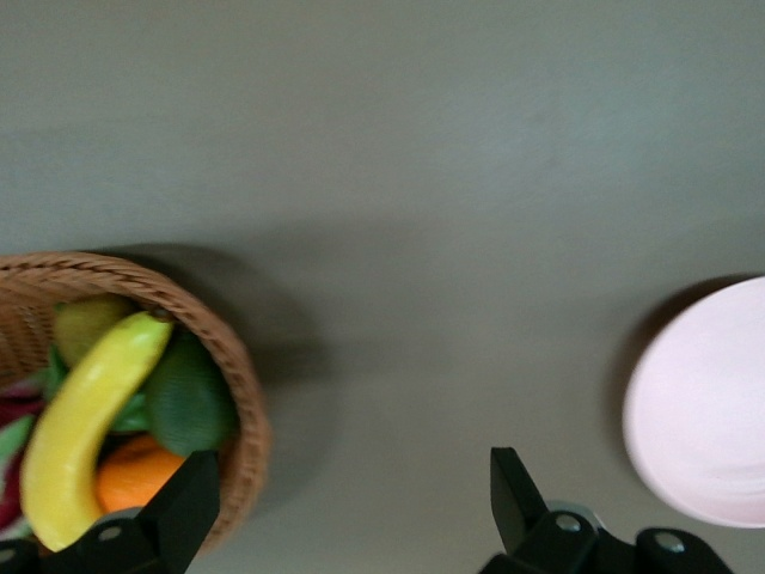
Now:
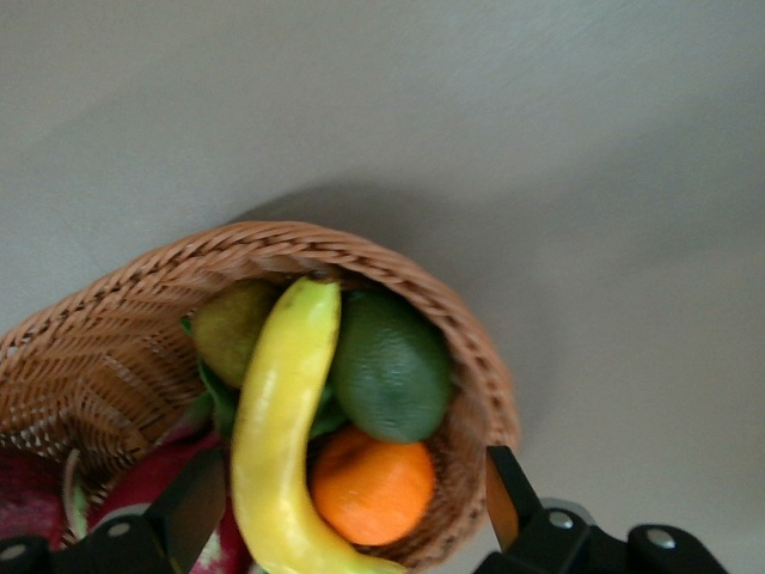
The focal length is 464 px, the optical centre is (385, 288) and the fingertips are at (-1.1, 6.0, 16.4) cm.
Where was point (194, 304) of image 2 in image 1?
[70, 297]
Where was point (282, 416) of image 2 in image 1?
[89, 404]
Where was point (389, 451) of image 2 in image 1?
[166, 458]
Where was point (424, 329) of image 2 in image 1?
[220, 378]
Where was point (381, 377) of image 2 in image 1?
[176, 401]
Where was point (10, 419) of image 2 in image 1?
out of view
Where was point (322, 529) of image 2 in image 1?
[90, 502]
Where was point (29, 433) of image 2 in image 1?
out of view
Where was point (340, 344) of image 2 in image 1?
[158, 367]
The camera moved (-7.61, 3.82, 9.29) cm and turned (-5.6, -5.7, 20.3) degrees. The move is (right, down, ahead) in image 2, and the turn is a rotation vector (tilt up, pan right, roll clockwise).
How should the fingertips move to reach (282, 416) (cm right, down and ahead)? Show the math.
Match in image 1: (89, 404)
Lens distortion: small
Corrected for the turn = (89, 404) rotated by (5.6, 5.7, -20.3) degrees = (202, 433)
Disparity in x = 202 - 282 = -80 px
Pixels from centre = 202 - 385 = -183 px
Depth = (focal length * move right - pixels from centre * move ahead) / disparity = (464 * (-7.61) - (-183) * 9.29) / (-80) = (-3531.04 - (-1700.07)) / (-80) = -1830.97 / (-80) = 22.9 cm
Right of the camera = (x - centre x) * depth / focal length = (282 - 385) * 22.9 / 464 = -5.1 cm
Down from the camera = (y - centre y) * depth / focal length = (416 - 288) * 22.9 / 464 = 6.3 cm
From the fingertips = (right, down, depth) - fingertips = (-5.1, 6.3, 22.9) - (-1.1, 6.0, 16.4) = (-4.0, 0.3, 6.5) cm
Between the fingers? no
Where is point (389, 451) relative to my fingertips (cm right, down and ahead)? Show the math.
Match in image 1: (166, 458)
Lens distortion: small
Corrected for the turn = (166, 458) rotated by (5.6, 5.7, -20.3) degrees = (285, 457)
Disparity in x = 285 - 389 = -104 px
Pixels from centre = 285 - 385 = -100 px
Depth = (focal length * move right - pixels from centre * move ahead) / disparity = (464 * (-7.61) - (-100) * 9.29) / (-104) = (-3531.04 - (-929)) / (-104) = -2602.04 / (-104) = 25.0 cm
Right of the camera = (x - centre x) * depth / focal length = (389 - 385) * 25.0 / 464 = 0.2 cm
Down from the camera = (y - centre y) * depth / focal length = (451 - 288) * 25.0 / 464 = 8.8 cm
From the fingertips = (right, down, depth) - fingertips = (0.2, 8.8, 25.0) - (-1.1, 6.0, 16.4) = (1.3, 2.8, 8.6) cm
Between the fingers? no
